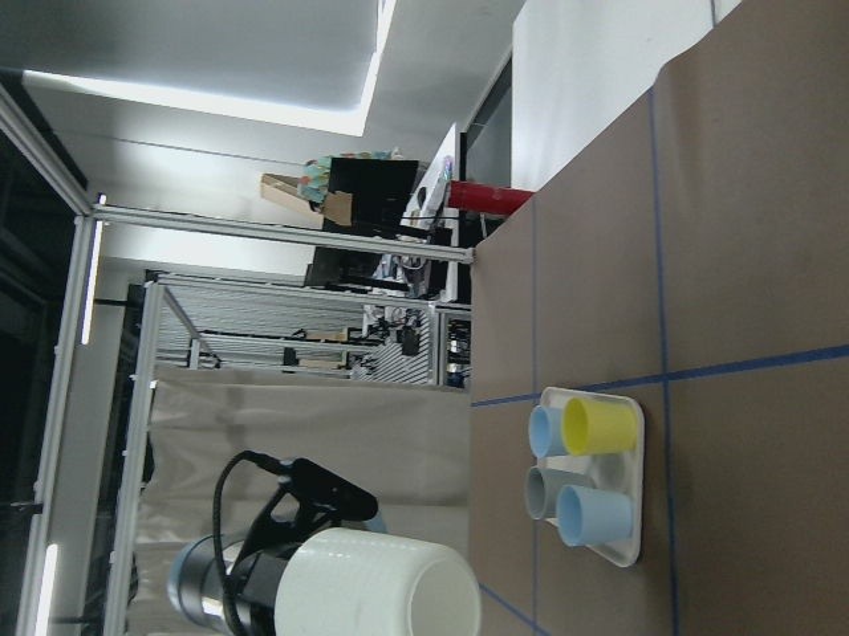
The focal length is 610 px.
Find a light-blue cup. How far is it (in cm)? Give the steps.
Pixel: (593, 516)
Edges: (557, 516), (632, 516)
Size in the image = 632 - 557 = 75 px
Real size: about 9.4 cm
Depth = focal length * real size / size in the image = 610 * 9.4 / 75 = 76.5 cm
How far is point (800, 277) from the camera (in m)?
0.57
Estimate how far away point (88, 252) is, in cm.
137.0
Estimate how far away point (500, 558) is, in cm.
123.5
